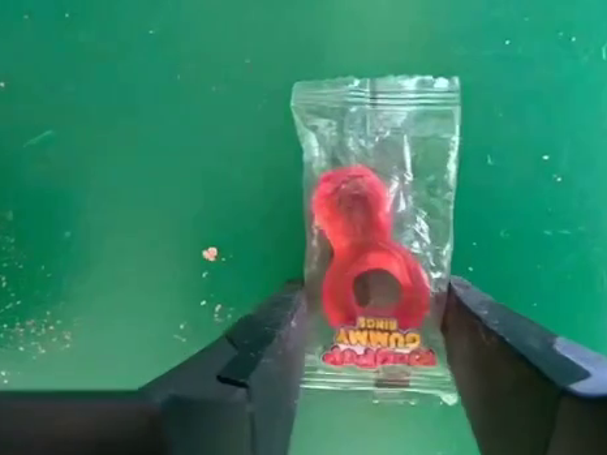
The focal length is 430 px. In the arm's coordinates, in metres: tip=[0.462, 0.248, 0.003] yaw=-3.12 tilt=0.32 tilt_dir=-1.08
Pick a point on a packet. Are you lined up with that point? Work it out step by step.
Packet: pixel (377, 124)
Going straight down, the gripper lands at: (384, 304)
Error right in the picture ≈ -0.002 m
Error up in the picture ≈ 0.043 m
Picture right, in the arm's axes = (cos(yaw), sin(yaw)) = (cos(-3.12), sin(-3.12)) = (-1.000, -0.022)
Picture up, in the arm's axes = (-sin(yaw), cos(yaw)) = (0.022, -1.000)
Move = error right × picture right + error up × picture up = -0.002 × (-1.000, -0.022) + 0.043 × (0.022, -1.000) = (0.003, -0.043) m
Goal = tip + move = (0.462, 0.248) + (0.003, -0.043) = (0.465, 0.205) m
Length of the move = √(0.003² + (-0.043)²) = 0.043 m
Lined up (within 0.02 m)? 0.043 ≥ 0.02, so no
